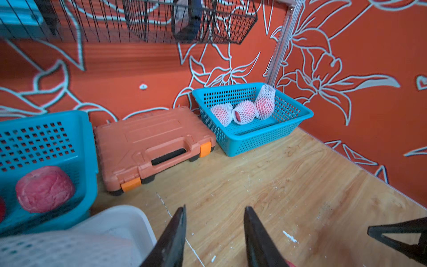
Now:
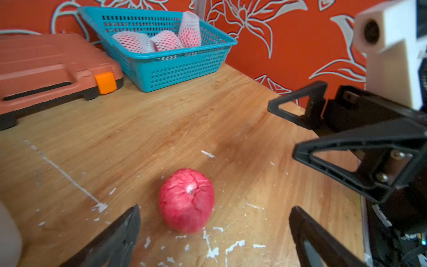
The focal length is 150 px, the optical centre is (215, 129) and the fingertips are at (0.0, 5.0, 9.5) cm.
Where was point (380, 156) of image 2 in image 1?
out of view
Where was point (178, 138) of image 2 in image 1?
[260, 212]
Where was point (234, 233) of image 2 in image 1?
out of view
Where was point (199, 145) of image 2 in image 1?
[279, 223]
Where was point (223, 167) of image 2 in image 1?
[308, 258]
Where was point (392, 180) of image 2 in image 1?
out of view
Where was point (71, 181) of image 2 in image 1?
[185, 239]
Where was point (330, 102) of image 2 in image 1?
out of view
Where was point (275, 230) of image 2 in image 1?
out of view
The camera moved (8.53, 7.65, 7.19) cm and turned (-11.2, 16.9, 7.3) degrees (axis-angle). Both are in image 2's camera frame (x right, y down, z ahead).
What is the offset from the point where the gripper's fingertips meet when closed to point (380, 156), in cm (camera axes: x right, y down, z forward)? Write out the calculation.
In image 1: out of view, so can't triangulate
Depth ≈ 12.2 cm
Right of the camera = (x - centre x) · depth / focal length = (380 - 215) · 12.2 / 150 = 13.4 cm
Down from the camera = (y - centre y) · depth / focal length = (156 - 129) · 12.2 / 150 = 2.2 cm
From the fingertips = (right, down, depth) - fingertips = (13.4, 2.2, 12.2) - (0.0, 5.0, 9.5) = (13.4, -2.8, 2.7) cm
Between the fingers? no
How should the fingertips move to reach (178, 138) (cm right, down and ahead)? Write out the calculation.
In image 1: (260, 212)
Lens distortion: small
Corrected for the turn = (260, 212) rotated by (11.2, -16.9, -7.3) degrees = (220, 171)
Parallax in x = 220 - 178 = 42 px
Pixels from centre = 220 - 215 = 5 px
Depth = (focal length · move right - pixels from centre · move ahead) / parallax = (150 · 8.53 - 5 · 7.19) / 42 = (1279.5 - 35.95) / 42 = 1243.55 / 42 = 29.6 cm
Right of the camera = (x - centre x) · depth / focal length = (178 - 215) · 29.6 / 150 = -7.3 cm
Down from the camera = (y - centre y) · depth / focal length = (138 - 129) · 29.6 / 150 = 1.8 cm
From the fingertips = (right, down, depth) - fingertips = (-7.3, 1.8, 29.6) - (0.0, 5.0, 9.5) = (-7.3, -3.2, 20.1) cm
Between the fingers? no
